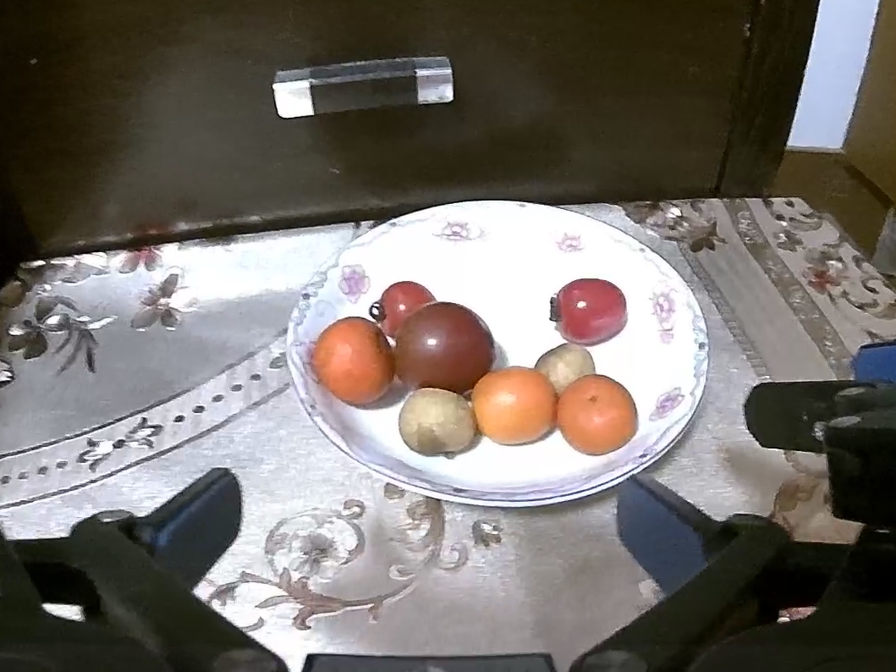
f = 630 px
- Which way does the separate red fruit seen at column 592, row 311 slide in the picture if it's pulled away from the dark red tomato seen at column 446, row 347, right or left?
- Right
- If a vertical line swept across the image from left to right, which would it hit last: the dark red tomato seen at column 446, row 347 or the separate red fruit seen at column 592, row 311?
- The separate red fruit
